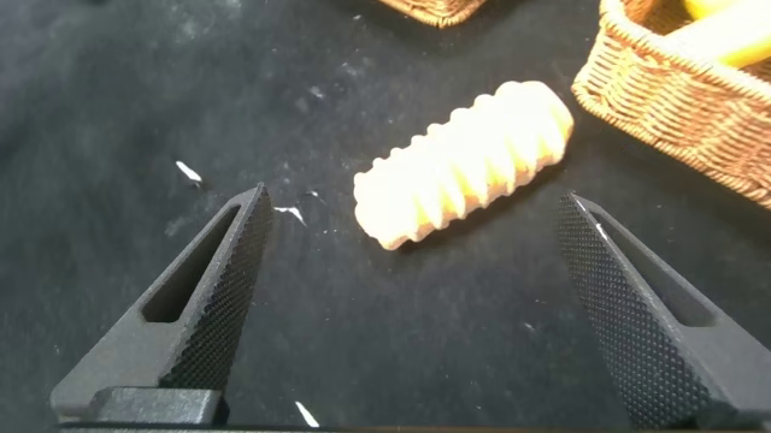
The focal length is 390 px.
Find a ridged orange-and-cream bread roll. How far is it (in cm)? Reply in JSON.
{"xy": [480, 155], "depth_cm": 23.1}
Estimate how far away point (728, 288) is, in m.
0.208
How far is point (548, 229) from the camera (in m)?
0.239
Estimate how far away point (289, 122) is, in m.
0.313
